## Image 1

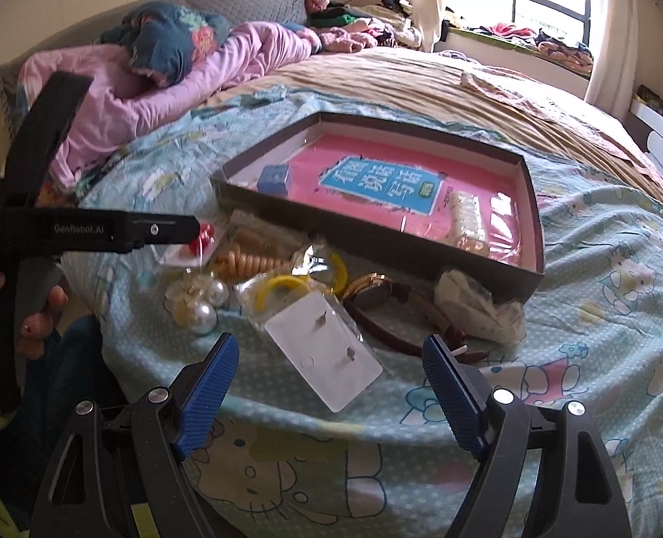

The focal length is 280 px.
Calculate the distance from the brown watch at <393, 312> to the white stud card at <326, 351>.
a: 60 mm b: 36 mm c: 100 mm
a: 60 mm
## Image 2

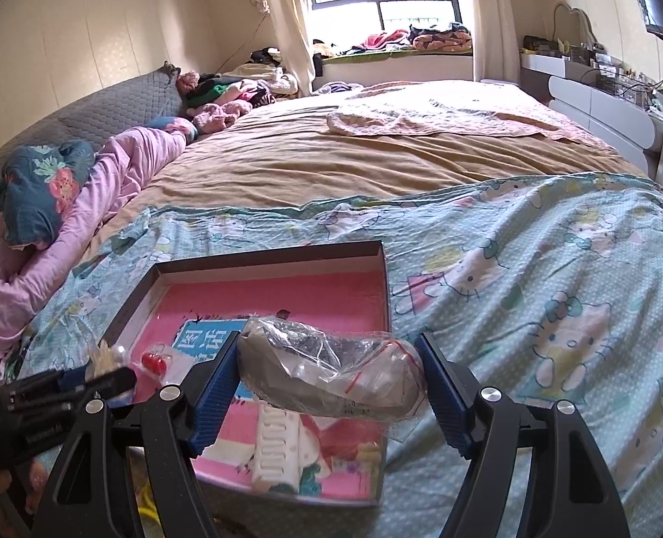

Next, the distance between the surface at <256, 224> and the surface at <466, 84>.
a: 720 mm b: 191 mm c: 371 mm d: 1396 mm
d: 1396 mm
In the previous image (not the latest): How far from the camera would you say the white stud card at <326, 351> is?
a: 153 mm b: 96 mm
a: 153 mm
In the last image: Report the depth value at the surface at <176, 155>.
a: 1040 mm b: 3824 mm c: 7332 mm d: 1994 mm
a: 1040 mm
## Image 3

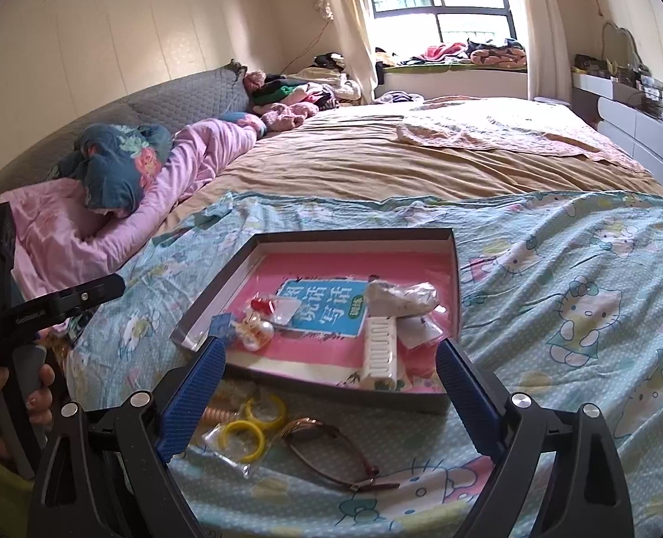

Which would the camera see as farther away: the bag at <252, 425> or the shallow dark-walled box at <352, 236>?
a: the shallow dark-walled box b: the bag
a: the shallow dark-walled box
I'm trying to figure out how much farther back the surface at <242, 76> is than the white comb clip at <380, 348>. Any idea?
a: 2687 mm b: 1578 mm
b: 1578 mm
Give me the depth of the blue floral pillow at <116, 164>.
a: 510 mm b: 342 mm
a: 510 mm
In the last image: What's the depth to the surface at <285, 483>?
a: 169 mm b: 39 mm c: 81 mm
a: 169 mm
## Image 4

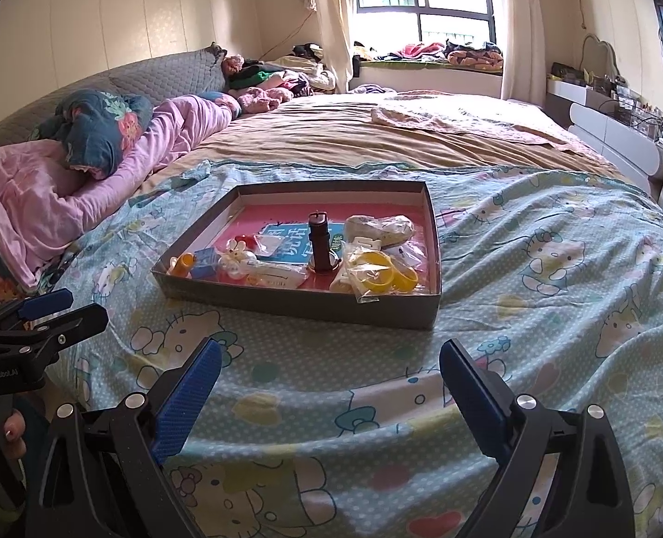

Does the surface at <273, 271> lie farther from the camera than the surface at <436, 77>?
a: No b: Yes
a: No
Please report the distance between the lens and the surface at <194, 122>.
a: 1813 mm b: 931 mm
b: 931 mm
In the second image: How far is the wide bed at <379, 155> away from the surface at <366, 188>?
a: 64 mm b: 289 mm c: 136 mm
c: 136 mm
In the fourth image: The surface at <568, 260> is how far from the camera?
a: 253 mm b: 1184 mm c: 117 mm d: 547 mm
a: 253 mm
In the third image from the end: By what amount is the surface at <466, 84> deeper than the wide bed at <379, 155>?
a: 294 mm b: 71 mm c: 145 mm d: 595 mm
d: 595 mm
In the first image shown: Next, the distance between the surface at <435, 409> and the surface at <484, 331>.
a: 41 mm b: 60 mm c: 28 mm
b: 60 mm
